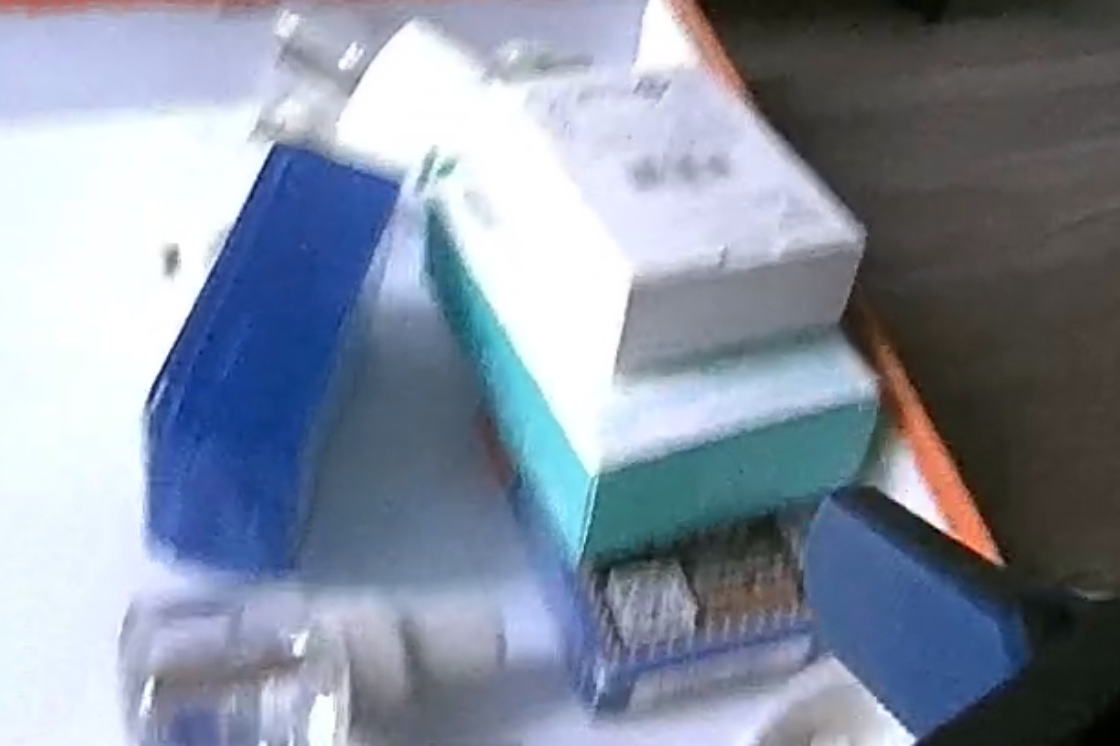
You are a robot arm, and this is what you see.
[request] Is the blue case seen at x=251, y=381 small enough across to fit a 1 cm opening? Reply YES or NO.
[reply] NO
[request] Checking: how far is the blue case seen at x=251, y=381 from my camera right now? A rough figure will do.
[reply] 27 cm
[request] Along its longest axis, how long is the blue case seen at x=251, y=381? A rough figure will do.
[reply] 10 cm
